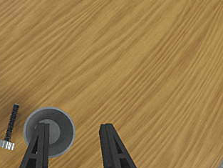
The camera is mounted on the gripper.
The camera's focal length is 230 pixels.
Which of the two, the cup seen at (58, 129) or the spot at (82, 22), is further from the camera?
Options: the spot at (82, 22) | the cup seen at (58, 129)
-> the spot at (82, 22)
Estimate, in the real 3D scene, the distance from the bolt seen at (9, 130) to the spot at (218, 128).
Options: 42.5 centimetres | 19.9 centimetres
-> 42.5 centimetres
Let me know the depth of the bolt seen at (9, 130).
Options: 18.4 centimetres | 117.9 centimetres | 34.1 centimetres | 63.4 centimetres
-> 34.1 centimetres
